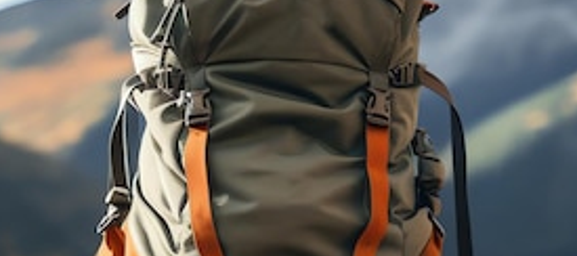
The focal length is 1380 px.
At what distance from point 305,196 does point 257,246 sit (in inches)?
6.6

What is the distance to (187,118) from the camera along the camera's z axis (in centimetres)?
337

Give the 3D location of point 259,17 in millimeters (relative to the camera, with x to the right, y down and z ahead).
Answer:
(-71, -267, 3356)

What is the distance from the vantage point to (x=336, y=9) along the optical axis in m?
3.40

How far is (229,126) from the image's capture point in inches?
132

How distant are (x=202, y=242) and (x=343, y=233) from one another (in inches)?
13.5

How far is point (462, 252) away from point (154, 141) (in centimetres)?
90

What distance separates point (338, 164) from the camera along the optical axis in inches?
133

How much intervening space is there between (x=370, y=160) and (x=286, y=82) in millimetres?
281

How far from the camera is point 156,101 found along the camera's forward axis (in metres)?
3.53

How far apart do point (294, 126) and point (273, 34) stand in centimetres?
23

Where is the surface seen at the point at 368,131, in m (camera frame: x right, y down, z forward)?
(0.20, 0.01, 3.41)

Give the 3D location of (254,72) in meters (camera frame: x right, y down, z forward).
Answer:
(-0.08, -0.14, 3.38)

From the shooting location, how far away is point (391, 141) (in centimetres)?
351

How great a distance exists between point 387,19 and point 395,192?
17.0 inches

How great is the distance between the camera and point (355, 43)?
343 cm

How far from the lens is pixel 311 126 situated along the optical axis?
338cm

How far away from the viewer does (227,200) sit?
330 cm
